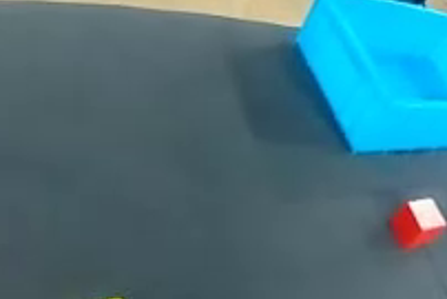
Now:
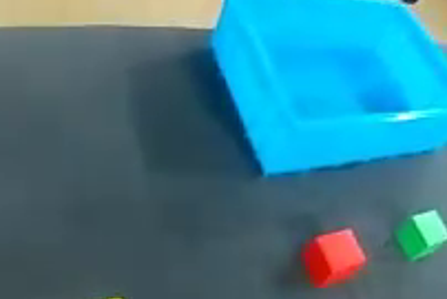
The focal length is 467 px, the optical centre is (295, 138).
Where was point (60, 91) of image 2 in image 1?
[167, 63]
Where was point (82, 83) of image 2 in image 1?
[186, 58]
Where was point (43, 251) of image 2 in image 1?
[164, 198]
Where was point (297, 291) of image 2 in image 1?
[388, 249]
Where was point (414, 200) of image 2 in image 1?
out of view
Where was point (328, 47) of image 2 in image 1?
[393, 50]
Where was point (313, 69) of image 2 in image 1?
[382, 67]
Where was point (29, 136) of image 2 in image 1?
[143, 98]
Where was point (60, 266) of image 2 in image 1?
[182, 213]
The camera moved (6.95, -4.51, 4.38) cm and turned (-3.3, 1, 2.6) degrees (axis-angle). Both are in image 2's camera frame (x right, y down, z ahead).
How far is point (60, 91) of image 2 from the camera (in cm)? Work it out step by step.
In image 1: (167, 63)
Lens distortion: too large to triangulate
Estimated depth ≈ 34.7 cm
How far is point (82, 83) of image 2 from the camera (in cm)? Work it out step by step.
In image 1: (186, 58)
Lens distortion: too large to triangulate
Estimated depth ≈ 36.3 cm
